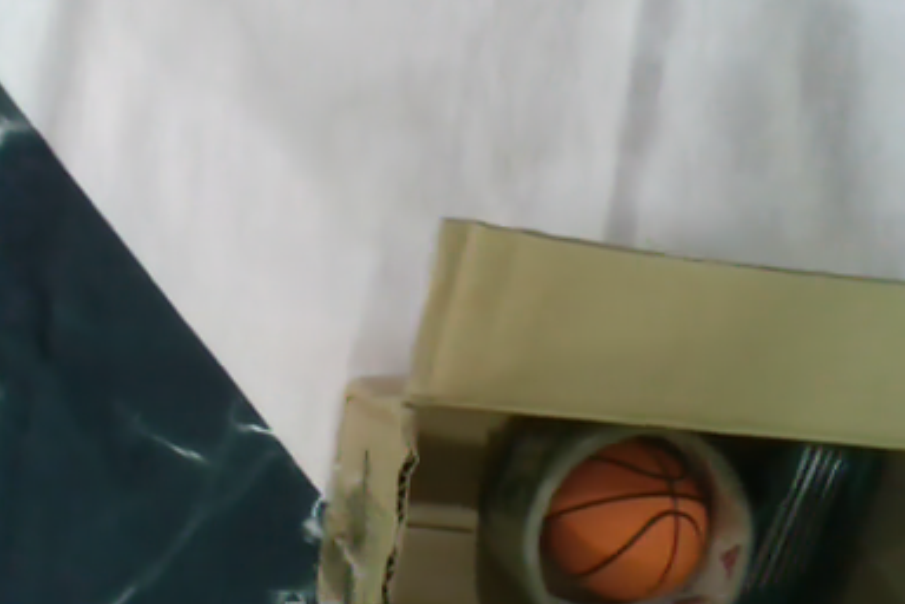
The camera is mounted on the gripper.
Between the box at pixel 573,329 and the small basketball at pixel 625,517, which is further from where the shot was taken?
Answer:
small basketball
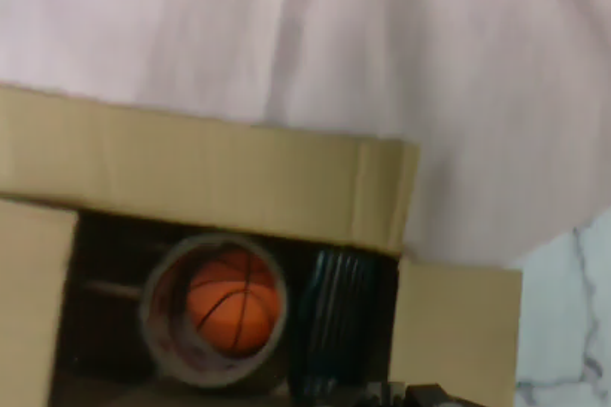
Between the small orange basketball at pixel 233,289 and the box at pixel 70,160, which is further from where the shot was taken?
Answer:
small orange basketball
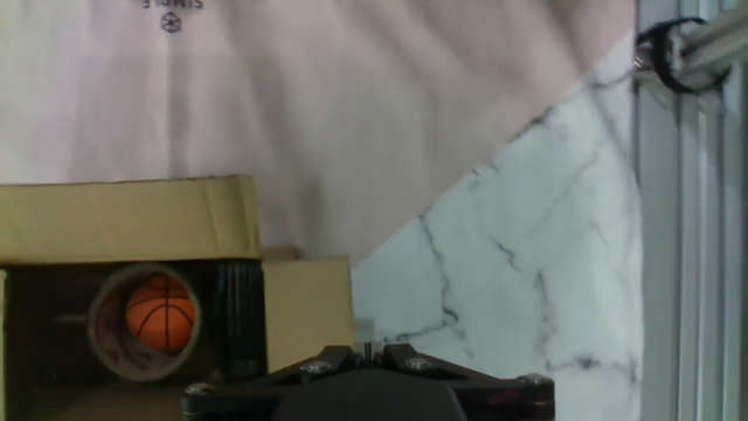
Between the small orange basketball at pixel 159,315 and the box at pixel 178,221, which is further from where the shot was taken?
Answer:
small orange basketball
